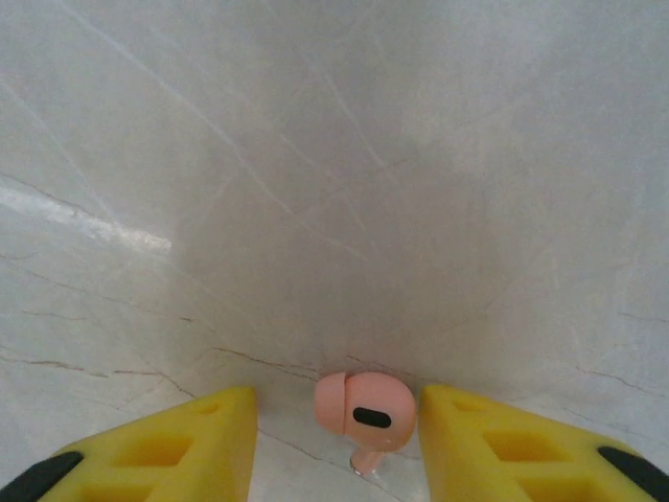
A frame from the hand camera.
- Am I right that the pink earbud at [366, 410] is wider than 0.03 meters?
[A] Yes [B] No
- [B]
